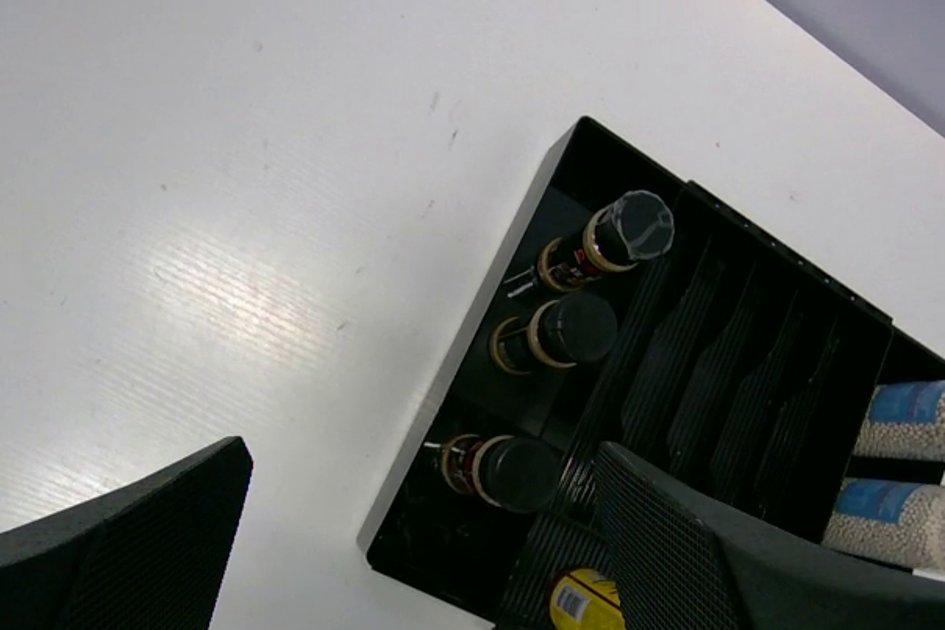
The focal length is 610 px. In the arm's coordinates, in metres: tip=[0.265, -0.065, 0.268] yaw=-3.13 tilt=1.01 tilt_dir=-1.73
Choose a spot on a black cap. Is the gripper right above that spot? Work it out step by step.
Black cap: pixel (519, 469)
Going straight down, the gripper lands at: (330, 447)
Offset right in the image ~ 0.088 m
Offset up in the image ~ -0.009 m
Image right, in the arm's axes = (cos(yaw), sin(yaw)) = (cos(-3.13), sin(-3.13)) = (-1.000, -0.012)
Image up, in the arm's axes = (-sin(yaw), cos(yaw)) = (0.012, -1.000)
Move = offset right * image right + offset up * image up = 0.088 * (-1.000, -0.012) + (-0.009) * (0.012, -1.000) = (-0.088, 0.008) m
New position = tip + move = (0.265, -0.065) + (-0.088, 0.008) = (0.177, -0.057) m
Distance to move = sqrt((-0.088)**2 + 0.008**2) = 0.088 m
Lined up (within 0.02 m)? 0.088 >= 0.02, so no
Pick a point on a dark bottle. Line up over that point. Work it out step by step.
Dark bottle: pixel (572, 329)
Going straight down, the gripper lands at: (330, 447)
Offset right in the image ~ 0.119 m
Offset up in the image ~ 0.066 m
Image right, in the arm's axes = (cos(yaw), sin(yaw)) = (cos(-3.13), sin(-3.13)) = (-1.000, -0.012)
Image up, in the arm's axes = (-sin(yaw), cos(yaw)) = (0.012, -1.000)
Move = offset right * image right + offset up * image up = 0.119 * (-1.000, -0.012) + 0.066 * (0.012, -1.000) = (-0.118, -0.067) m
New position = tip + move = (0.265, -0.065) + (-0.118, -0.067) = (0.147, -0.132) m
Distance to move = sqrt((-0.118)**2 + (-0.067)**2) = 0.136 m
Lined up before moving (within 0.02 m)? 0.136 >= 0.02, so no
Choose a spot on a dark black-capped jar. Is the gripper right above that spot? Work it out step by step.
Dark black-capped jar: pixel (630, 233)
Going straight down, the gripper lands at: (330, 447)
Offset right in the image ~ 0.152 m
Offset up in the image ~ 0.121 m
Image right, in the arm's axes = (cos(yaw), sin(yaw)) = (cos(-3.13), sin(-3.13)) = (-1.000, -0.012)
Image up, in the arm's axes = (-sin(yaw), cos(yaw)) = (0.012, -1.000)
Move = offset right * image right + offset up * image up = 0.152 * (-1.000, -0.012) + 0.121 * (0.012, -1.000) = (-0.151, -0.123) m
New position = tip + move = (0.265, -0.065) + (-0.151, -0.123) = (0.114, -0.188) m
Distance to move = sqrt((-0.151)**2 + (-0.123)**2) = 0.195 m
Lined up (within 0.02 m)? 0.195 >= 0.02, so no
